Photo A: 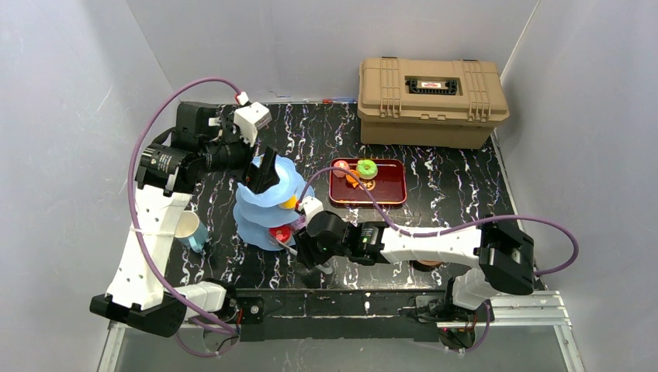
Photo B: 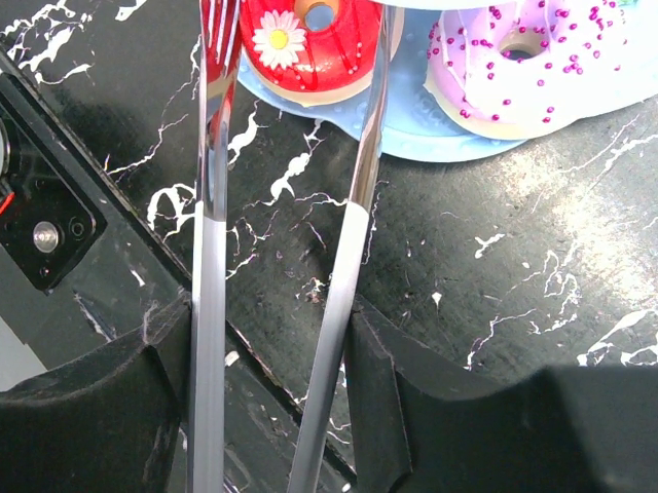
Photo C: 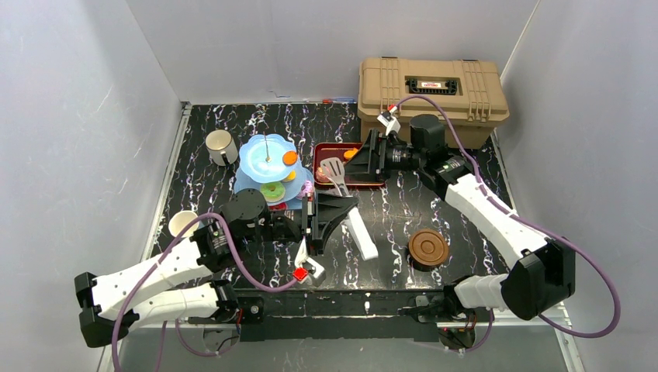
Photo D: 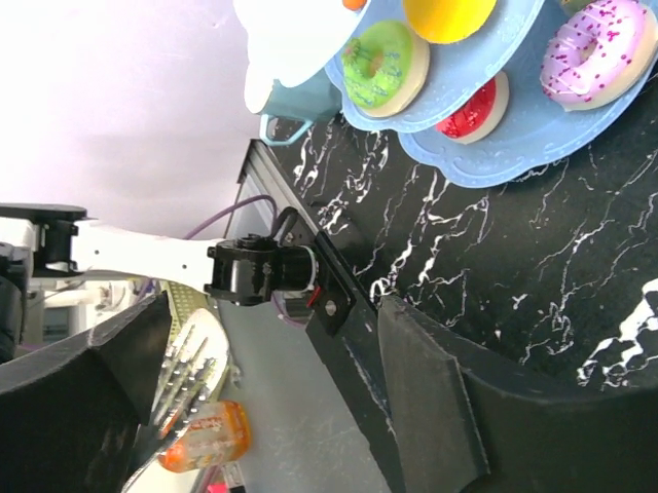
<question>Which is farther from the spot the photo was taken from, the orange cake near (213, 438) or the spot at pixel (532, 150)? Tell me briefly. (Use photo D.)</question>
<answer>The orange cake near (213, 438) is deeper.</answer>
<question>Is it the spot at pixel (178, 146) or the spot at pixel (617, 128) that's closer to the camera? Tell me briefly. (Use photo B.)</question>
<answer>Pretty sure it's the spot at pixel (617, 128).</answer>
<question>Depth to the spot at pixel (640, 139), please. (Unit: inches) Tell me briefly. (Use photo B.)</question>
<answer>Somewhere near 7.9in.</answer>
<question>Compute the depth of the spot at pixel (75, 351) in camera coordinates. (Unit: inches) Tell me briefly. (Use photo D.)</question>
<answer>That's 3.5in.</answer>
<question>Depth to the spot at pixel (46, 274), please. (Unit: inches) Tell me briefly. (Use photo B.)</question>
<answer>About 10.9in.</answer>
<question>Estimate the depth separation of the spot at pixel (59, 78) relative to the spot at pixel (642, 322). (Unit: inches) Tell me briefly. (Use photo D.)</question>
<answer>About 12.1in further away.</answer>
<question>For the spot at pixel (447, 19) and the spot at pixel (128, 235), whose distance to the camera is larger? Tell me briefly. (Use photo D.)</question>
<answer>The spot at pixel (128, 235) is deeper.</answer>
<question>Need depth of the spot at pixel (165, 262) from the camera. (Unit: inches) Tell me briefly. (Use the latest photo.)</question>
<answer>It's about 20.9in away.</answer>
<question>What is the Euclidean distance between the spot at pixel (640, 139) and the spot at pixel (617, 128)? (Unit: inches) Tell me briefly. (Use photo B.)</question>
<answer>They're about 0.4in apart.</answer>
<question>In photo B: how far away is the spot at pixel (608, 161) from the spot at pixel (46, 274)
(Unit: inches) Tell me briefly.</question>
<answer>Roughly 12.6in in a straight line.</answer>
